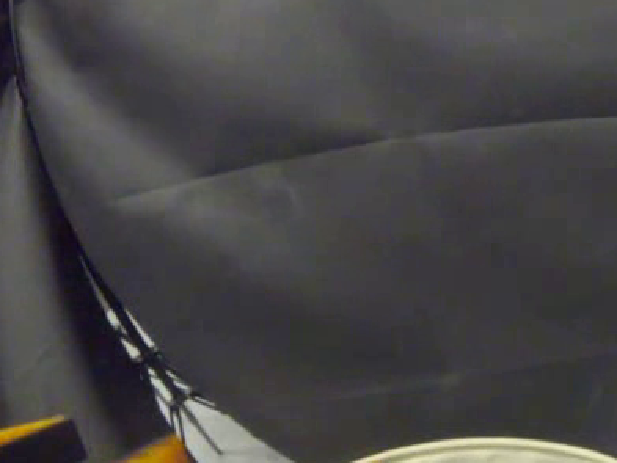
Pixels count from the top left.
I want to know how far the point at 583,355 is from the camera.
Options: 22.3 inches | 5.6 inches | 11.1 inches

22.3 inches

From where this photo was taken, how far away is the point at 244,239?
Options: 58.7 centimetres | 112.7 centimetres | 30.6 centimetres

58.7 centimetres

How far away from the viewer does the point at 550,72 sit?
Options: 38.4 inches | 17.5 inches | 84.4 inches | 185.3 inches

17.5 inches

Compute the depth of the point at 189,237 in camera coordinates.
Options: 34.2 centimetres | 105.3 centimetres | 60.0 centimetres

60.0 centimetres

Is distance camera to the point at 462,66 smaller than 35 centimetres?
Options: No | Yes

No

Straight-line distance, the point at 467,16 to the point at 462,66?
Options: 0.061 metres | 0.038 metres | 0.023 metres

0.061 metres

